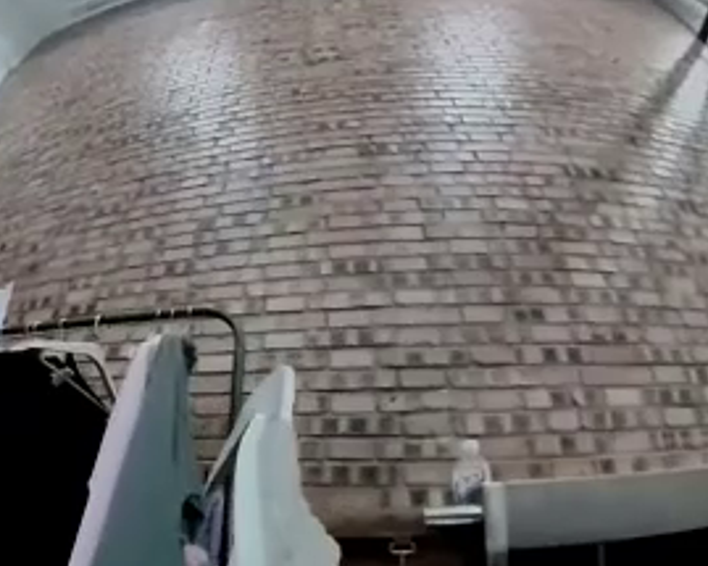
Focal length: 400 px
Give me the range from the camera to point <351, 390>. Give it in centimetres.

Looks like 98.5 centimetres.

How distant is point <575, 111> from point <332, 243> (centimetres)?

Roughly 131.4 centimetres.

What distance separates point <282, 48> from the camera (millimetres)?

Looks like 2142 millimetres.

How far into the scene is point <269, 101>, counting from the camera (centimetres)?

Close to 179.6 centimetres.

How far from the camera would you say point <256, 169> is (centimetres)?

149.9 centimetres.

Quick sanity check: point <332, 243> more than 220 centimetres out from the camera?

No

